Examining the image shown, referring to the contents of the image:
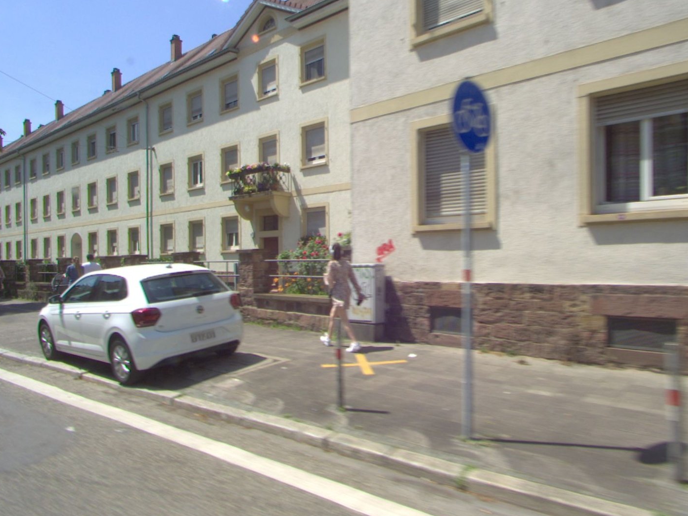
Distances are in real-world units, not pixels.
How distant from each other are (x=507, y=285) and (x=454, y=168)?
2047mm

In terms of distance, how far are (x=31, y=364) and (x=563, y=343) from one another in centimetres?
819

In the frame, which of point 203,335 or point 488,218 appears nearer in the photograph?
point 203,335

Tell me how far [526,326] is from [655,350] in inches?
63.0

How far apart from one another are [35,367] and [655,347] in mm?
8891

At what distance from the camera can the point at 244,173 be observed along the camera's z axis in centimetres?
1931

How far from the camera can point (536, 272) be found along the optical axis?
664cm

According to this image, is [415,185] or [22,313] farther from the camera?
[22,313]

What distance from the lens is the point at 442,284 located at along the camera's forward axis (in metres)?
7.58

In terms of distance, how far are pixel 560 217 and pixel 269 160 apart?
1527 centimetres

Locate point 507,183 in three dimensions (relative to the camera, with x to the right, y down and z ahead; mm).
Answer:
(2398, -1047, 6926)

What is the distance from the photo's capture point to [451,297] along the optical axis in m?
7.47

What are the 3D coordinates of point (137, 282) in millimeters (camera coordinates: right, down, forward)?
(-2721, 320, 6514)

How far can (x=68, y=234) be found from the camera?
34.3 metres

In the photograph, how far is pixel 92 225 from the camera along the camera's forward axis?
31578mm

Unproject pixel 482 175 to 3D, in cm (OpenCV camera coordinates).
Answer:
(212, -121, 725)

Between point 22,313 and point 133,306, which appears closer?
point 133,306

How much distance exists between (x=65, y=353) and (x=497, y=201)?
7445mm

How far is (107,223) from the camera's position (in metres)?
30.0

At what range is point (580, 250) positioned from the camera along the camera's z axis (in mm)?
6252

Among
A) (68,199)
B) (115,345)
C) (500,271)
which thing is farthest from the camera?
(68,199)

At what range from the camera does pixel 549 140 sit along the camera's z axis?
652 centimetres

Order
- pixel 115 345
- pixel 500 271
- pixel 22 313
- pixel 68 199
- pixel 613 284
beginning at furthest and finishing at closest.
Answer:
pixel 68 199
pixel 22 313
pixel 500 271
pixel 115 345
pixel 613 284
